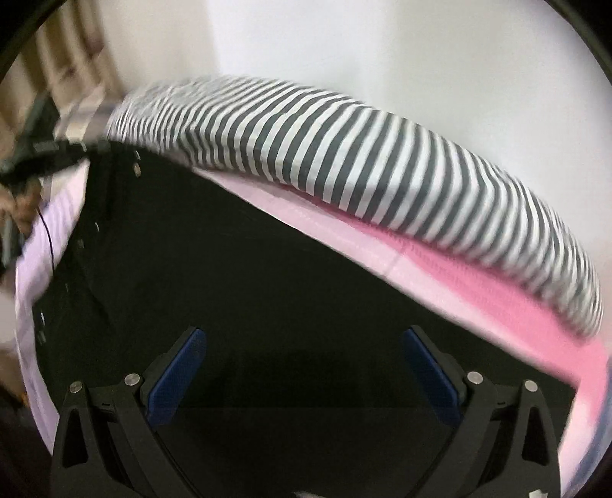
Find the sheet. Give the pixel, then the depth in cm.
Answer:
(478, 299), 19.3 cm

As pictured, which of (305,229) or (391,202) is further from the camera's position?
(305,229)

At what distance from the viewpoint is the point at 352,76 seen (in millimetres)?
239

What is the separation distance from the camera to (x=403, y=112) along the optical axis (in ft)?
0.80

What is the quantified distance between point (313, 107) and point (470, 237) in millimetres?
213

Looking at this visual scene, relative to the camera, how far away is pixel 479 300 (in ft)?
0.63

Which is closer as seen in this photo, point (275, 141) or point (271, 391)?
point (271, 391)

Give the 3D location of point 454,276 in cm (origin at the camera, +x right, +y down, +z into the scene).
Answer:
(15.3, 1.7, 20.6)

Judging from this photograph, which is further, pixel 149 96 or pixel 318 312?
pixel 149 96

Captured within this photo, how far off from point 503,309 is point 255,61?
49.6cm

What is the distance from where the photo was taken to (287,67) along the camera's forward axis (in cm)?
27.2

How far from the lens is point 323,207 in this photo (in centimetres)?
25.3

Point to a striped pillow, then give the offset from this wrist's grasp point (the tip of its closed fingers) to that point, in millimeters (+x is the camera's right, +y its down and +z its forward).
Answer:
(383, 172), offset (67, -113, 59)

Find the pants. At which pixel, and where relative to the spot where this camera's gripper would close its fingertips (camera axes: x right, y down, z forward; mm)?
(249, 268), offset (-54, -28, 93)

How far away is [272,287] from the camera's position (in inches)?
8.34

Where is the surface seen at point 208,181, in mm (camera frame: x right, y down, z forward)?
(-129, -106, 286)

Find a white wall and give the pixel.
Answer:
[383,46]

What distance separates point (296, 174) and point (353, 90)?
174 millimetres

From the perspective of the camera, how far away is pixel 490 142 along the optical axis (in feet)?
0.63

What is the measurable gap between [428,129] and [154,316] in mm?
383

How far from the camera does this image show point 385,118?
0.23 m
